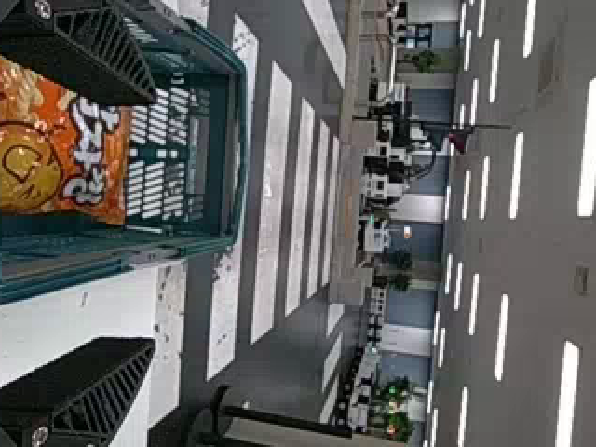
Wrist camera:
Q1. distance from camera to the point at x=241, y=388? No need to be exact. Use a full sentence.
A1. The image puts the point at x=241, y=388 at a depth of 309 centimetres.

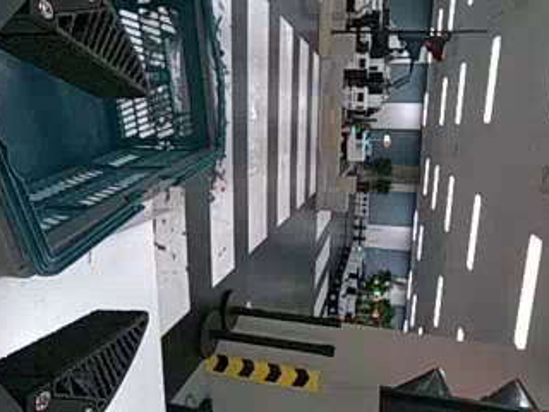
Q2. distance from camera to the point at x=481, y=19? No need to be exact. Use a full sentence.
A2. The image puts the point at x=481, y=19 at a depth of 641 centimetres.

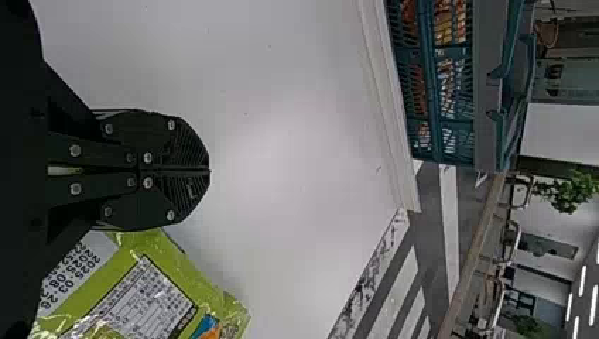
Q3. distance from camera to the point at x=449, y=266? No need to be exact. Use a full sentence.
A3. The image puts the point at x=449, y=266 at a depth of 500 centimetres.

